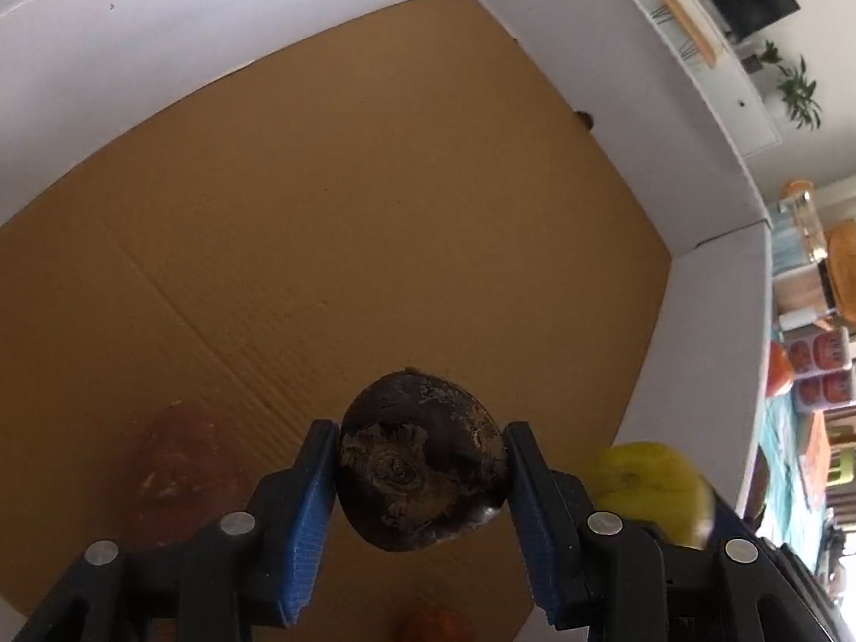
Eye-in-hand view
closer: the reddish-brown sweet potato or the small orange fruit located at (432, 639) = reddish-brown sweet potato
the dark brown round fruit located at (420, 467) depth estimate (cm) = 9.2
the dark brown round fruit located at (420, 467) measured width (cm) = 3.8
